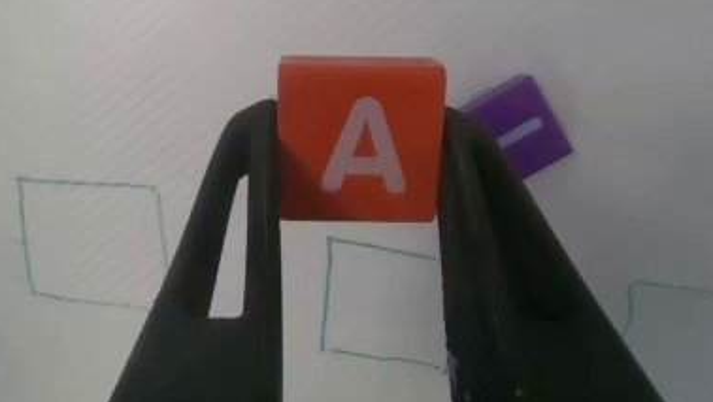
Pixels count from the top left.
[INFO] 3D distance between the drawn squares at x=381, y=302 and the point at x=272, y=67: 9.7 centimetres
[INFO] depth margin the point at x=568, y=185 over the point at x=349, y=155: 11.2 centimetres
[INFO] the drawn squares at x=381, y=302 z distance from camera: 23.7 centimetres
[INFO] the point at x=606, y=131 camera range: 22.1 centimetres
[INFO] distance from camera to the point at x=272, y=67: 21.8 centimetres
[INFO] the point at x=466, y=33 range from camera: 21.4 centimetres
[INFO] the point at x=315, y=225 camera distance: 23.1 centimetres
